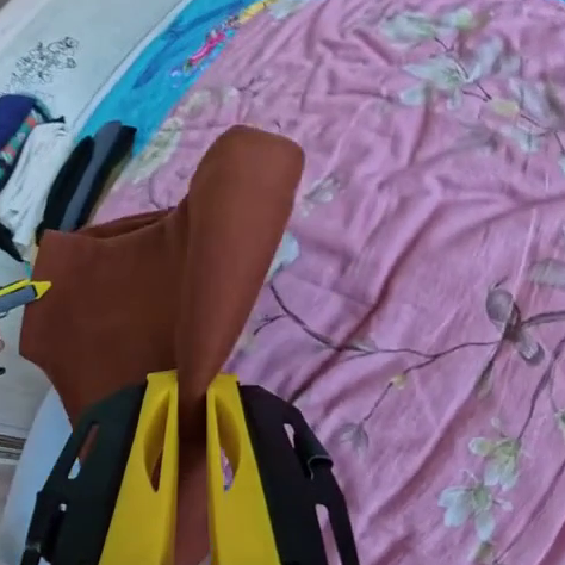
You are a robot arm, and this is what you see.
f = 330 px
How far is pixel (237, 82) from me, looking through this camera? Report lengths in mm. Roughly is fine.

Approximately 644 millimeters.

How far away does pixel (1, 458) sit from the point where this was shot? Report lengths in mm. Roughly is fine.

Approximately 1285 millimeters.

In this picture, how far from the camera is pixel (130, 198)? Report lengths in mm. Roughly is fine.

Approximately 626 millimeters.

dist pixel (268, 75) to pixel (403, 374)? Report lengths in mm. Roughly is fine.

Approximately 578 millimeters.

Judging from the image, how far is pixel (137, 489) from pixel (237, 82)? Report lengths in mm. Roughly is fine.

Approximately 746 millimeters.

Pixel (4, 463) or pixel (137, 489): which one is farther away from the camera?

Pixel (4, 463).

Please report the distance between the lens and pixel (268, 75). Report lengths in mm. Roughly is fine.

Approximately 595 millimeters.

